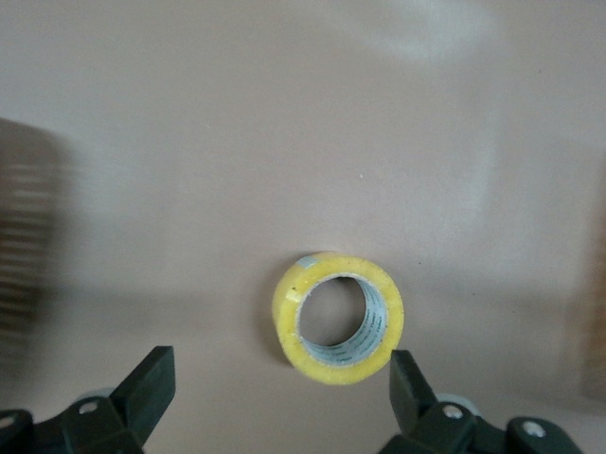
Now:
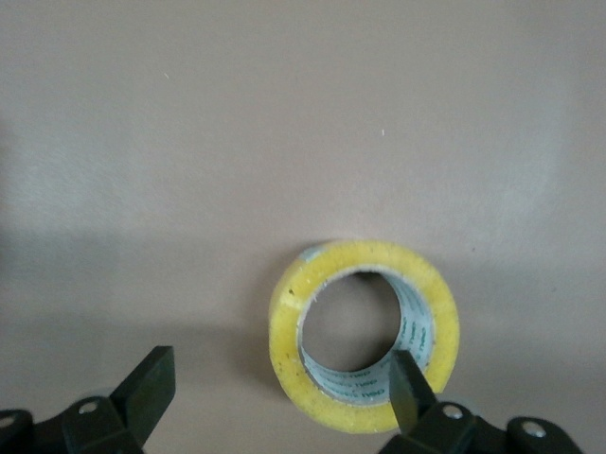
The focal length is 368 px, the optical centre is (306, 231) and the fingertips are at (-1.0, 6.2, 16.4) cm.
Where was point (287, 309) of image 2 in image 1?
[290, 300]
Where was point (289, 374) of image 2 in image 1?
[289, 343]
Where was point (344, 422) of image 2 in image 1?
[324, 376]
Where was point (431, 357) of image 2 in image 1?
[384, 336]
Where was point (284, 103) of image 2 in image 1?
[291, 151]
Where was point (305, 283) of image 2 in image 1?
[303, 283]
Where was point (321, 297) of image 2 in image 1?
[313, 292]
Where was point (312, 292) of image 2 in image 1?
[308, 289]
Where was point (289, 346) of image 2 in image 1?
[290, 325]
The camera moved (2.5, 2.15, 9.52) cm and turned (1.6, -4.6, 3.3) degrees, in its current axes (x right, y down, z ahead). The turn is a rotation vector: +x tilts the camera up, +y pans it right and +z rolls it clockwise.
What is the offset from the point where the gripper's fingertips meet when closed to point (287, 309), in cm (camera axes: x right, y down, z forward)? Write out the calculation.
Same point in image 1: (290, 300)
Lens distortion: small
Corrected for the turn = (290, 300) rotated by (-1.6, 4.6, -3.3) degrees = (324, 311)
Parallax in x = 324 - 287 = 37 px
Pixels from centre = 324 - 306 = 18 px
Depth = (focal length * move right - pixels from centre * move ahead) / parallax = (368 * 2.5 - 18 * 9.52) / 37 = (920 - 171.36) / 37 = 748.64 / 37 = 20.2 cm
Right of the camera = (x - centre x) * depth / focal length = (287 - 306) * 20.2 / 368 = -1.0 cm
Down from the camera = (y - centre y) * depth / focal length = (309 - 231) * 20.2 / 368 = 4.3 cm
From the fingertips = (right, down, depth) - fingertips = (-1.0, 4.3, 20.2) - (-1.0, 6.2, 16.4) = (0.0, -1.9, 3.8) cm
Between the fingers? no
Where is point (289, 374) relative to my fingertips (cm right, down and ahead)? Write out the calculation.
Same point in image 1: (289, 343)
Lens distortion: small
Corrected for the turn = (289, 343) rotated by (-1.6, 4.6, -3.3) degrees = (325, 354)
Parallax in x = 325 - 289 = 36 px
Pixels from centre = 325 - 306 = 19 px
Depth = (focal length * move right - pixels from centre * move ahead) / parallax = (368 * 2.5 - 19 * 9.52) / 36 = (920 - 180.88) / 36 = 739.12 / 36 = 20.5 cm
Right of the camera = (x - centre x) * depth / focal length = (289 - 306) * 20.5 / 368 = -0.9 cm
Down from the camera = (y - centre y) * depth / focal length = (374 - 231) * 20.5 / 368 = 8.0 cm
From the fingertips = (right, down, depth) - fingertips = (-0.9, 8.0, 20.5) - (-1.0, 6.2, 16.4) = (0.1, 1.8, 4.1) cm
Between the fingers? no
